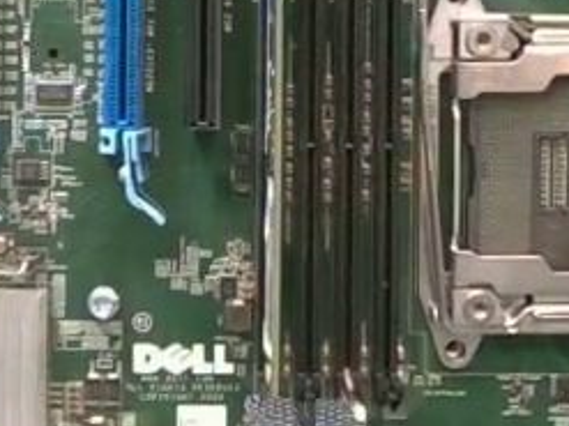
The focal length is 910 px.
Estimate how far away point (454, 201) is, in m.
0.236
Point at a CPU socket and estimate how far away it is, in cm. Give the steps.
Location: (565, 146)
Edge pixels: (563, 14), (563, 335)
Span in the image = 335 - 14 = 321 px
Actual span ≈ 8.4 cm
Distance = focal length × actual span / span in the image = 910 × 8.4 / 321 = 23.8 cm
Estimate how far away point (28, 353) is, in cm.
23.1
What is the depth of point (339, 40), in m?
0.239
